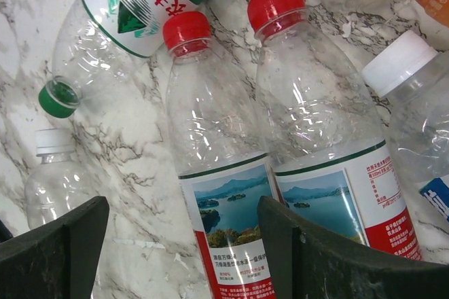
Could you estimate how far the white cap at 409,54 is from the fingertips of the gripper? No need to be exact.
approx 5 inches
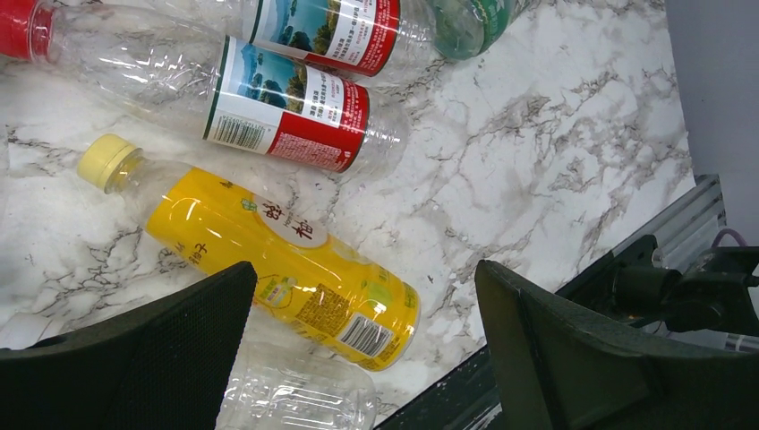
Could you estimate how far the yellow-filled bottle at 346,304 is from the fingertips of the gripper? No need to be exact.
approx 4 inches
